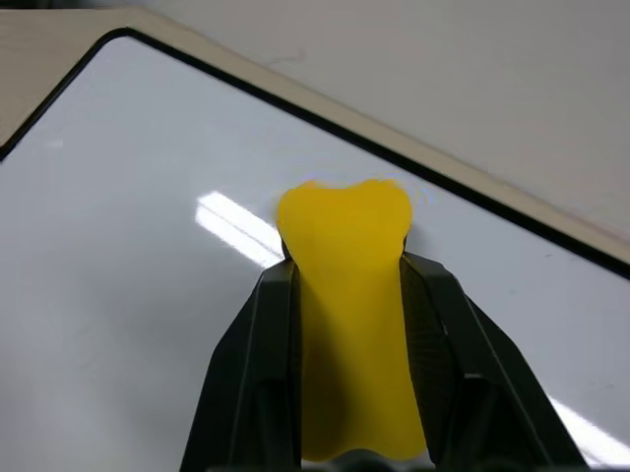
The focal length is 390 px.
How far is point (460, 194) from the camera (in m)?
0.131
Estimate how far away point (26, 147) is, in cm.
15.2
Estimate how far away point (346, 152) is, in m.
0.131
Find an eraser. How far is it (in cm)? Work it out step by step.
Position in the image: (345, 225)
Edge pixels: (342, 188), (359, 449)
Size in the image = √((359 - 342)² + (449 - 188)²) = 262 px
Real size ≈ 6.3 cm
Distance = focal length · real size / size in the image = 390 · 6.3 / 262 = 9.4 cm
